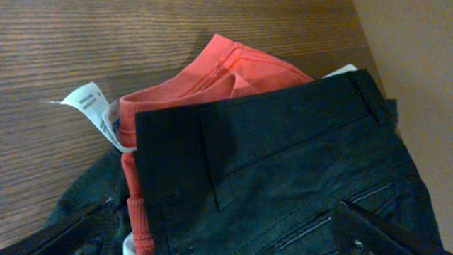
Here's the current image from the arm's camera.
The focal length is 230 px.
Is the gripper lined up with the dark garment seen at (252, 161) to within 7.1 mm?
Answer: nope
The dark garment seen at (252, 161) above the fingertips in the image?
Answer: yep
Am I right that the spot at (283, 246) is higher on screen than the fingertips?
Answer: nope
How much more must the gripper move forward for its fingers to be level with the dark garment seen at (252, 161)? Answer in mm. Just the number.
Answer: 46
